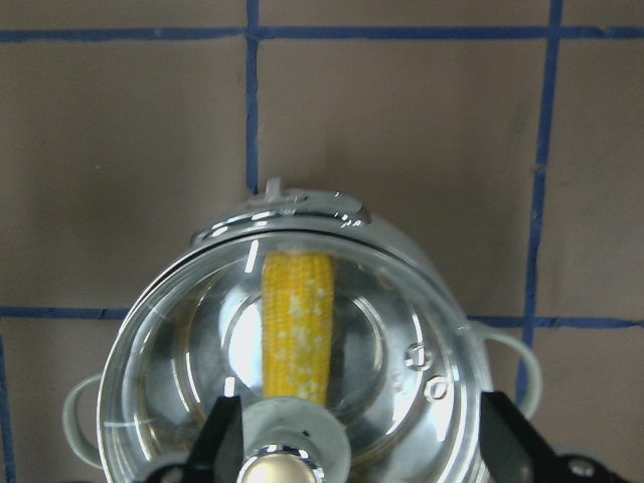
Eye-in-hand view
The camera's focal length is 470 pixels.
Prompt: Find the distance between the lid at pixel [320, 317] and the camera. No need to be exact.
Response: approx. 33 cm

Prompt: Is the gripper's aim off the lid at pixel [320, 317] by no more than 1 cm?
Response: nope

